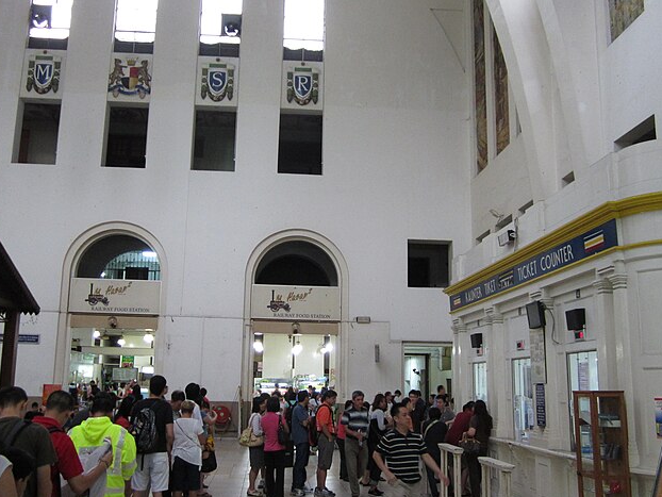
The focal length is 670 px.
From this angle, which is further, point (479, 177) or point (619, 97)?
point (479, 177)

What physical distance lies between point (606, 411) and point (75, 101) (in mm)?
18228

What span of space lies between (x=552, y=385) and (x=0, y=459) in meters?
7.16

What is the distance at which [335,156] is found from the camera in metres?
20.8

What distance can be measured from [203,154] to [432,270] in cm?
894

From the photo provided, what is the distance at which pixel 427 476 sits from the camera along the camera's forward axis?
11.0 meters

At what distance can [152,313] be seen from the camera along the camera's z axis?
19.6 meters

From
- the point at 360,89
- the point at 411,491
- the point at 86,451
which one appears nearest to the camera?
the point at 86,451

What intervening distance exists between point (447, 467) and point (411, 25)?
50.1ft

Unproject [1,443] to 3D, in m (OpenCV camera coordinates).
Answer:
(-1.67, 0.99, 3.36)

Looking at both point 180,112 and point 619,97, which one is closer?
point 619,97

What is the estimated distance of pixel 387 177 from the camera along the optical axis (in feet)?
68.5

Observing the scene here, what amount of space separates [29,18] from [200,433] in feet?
57.4

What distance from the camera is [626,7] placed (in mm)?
11716

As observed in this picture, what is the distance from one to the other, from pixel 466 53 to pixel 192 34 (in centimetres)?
863

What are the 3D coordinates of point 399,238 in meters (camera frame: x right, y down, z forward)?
(2.08, -0.29, 20.55)

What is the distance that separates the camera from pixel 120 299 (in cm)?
1955

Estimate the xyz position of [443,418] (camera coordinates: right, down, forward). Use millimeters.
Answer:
(2073, 3150, 12545)

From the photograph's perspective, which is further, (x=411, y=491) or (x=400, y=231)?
(x=400, y=231)

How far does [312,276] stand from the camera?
2360 centimetres

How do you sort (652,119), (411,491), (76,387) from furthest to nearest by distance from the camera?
1. (76,387)
2. (652,119)
3. (411,491)

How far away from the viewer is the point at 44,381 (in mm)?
18671

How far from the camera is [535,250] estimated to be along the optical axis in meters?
9.11
